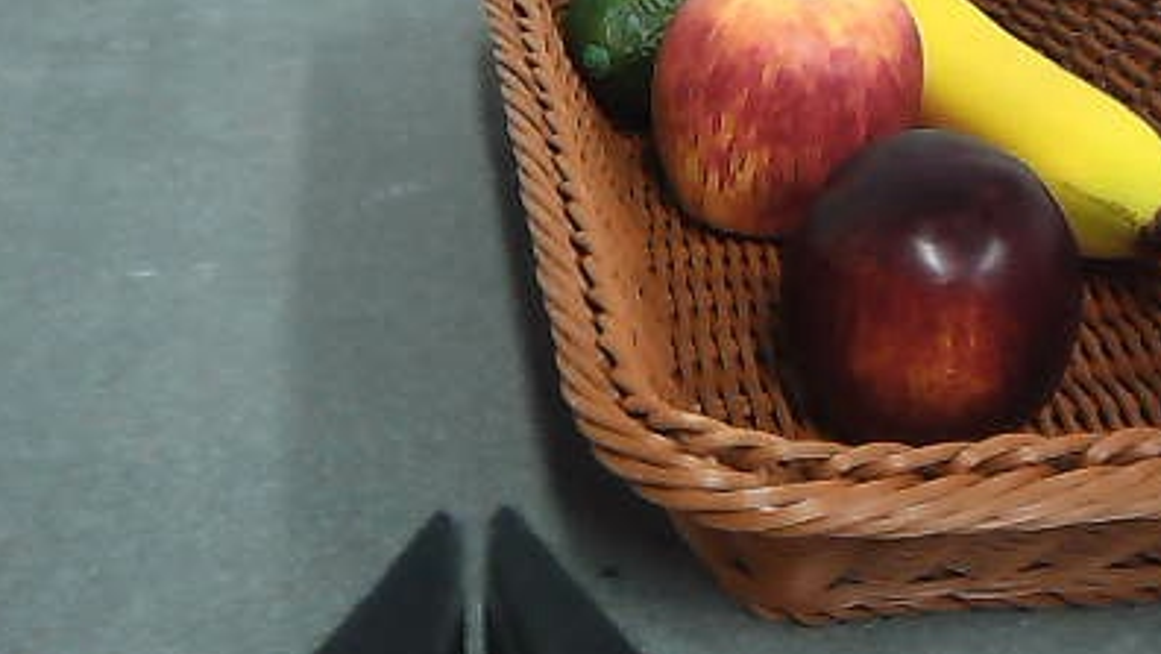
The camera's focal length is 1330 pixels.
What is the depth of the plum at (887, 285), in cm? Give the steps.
Physical size ≈ 6.2 cm
Edge pixels: (781, 285), (1083, 285)
Size in pixels = 1083 − 781 = 302 px
Distance from the camera = focal length × physical size ÷ size in pixels = 1330 × 6.2 ÷ 302 = 27.3 cm
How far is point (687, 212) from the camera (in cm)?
36.2
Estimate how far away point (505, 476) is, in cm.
29.8
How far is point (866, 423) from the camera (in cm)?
28.7
